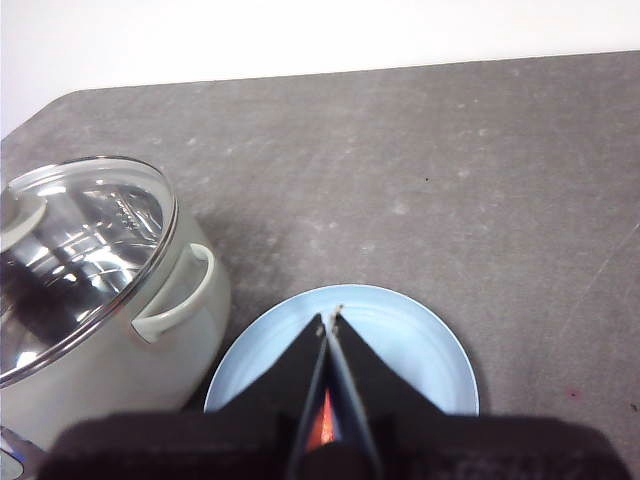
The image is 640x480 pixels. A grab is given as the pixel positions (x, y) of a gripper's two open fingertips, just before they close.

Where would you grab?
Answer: [[339, 340], [343, 279]]

